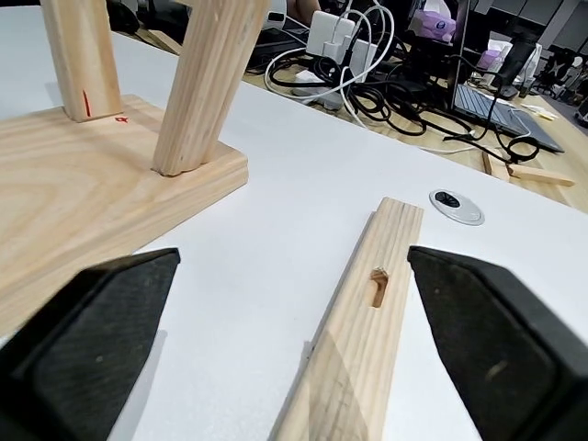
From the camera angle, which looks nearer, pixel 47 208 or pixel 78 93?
pixel 47 208

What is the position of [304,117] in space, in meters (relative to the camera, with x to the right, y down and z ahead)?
(0.015, -0.164, 0.382)

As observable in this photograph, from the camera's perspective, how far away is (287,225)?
0.710ft

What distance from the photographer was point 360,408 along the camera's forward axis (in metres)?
0.115

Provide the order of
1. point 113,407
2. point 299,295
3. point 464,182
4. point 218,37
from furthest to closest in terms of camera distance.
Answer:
point 464,182 > point 299,295 > point 218,37 > point 113,407

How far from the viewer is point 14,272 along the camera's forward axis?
0.118m

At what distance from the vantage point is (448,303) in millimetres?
76

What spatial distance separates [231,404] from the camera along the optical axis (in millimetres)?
123

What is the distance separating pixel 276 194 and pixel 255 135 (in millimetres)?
107

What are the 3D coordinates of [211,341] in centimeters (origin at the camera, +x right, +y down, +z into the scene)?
(-4.1, 5.3, 14.1)

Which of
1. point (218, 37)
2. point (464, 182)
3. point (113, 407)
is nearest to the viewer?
point (113, 407)

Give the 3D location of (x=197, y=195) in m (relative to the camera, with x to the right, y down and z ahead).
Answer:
(-0.067, -0.029, 0.195)

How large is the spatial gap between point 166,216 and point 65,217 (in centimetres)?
5.0

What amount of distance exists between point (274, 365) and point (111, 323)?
0.093 meters

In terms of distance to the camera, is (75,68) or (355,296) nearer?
(355,296)

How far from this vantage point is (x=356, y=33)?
0.467m

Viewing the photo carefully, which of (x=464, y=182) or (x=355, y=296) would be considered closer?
(x=355, y=296)

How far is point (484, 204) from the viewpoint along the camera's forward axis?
0.314 m

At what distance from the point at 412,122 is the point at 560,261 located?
1.111 ft

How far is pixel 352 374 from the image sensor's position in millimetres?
124

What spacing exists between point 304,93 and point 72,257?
416mm

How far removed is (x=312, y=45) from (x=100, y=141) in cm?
46.7

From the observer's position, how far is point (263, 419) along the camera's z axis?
121 millimetres
